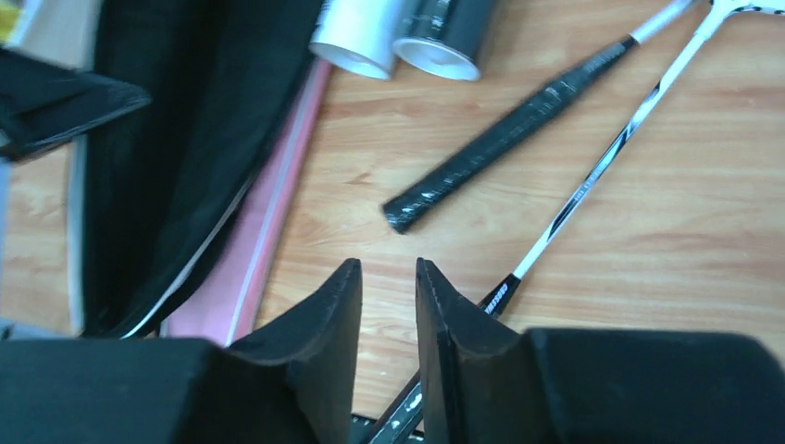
Operator: Counting pixel columns from the left edge, does the racket handle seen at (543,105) come after the middle column?
Robot: yes
Operator: Is the pixel column number of the racket handle lower than that of the image's centre column?
Robot: no
